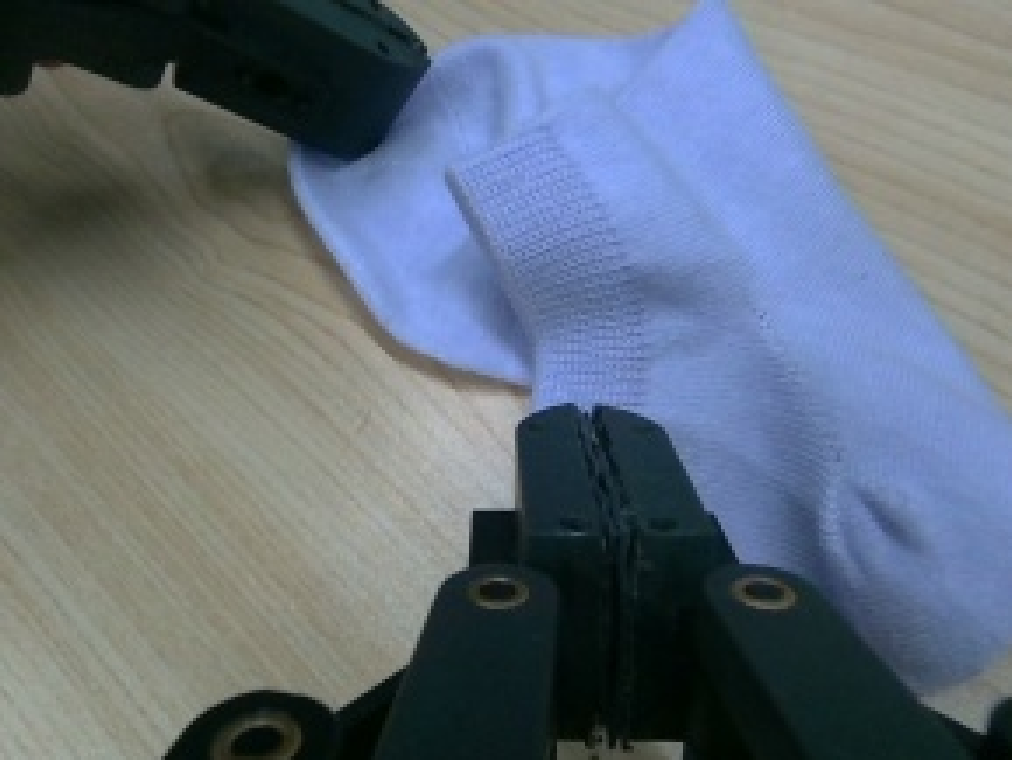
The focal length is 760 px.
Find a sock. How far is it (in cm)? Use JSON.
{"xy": [716, 306], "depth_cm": 11.2}
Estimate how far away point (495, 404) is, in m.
0.126
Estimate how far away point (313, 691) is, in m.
0.108
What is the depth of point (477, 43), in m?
0.150
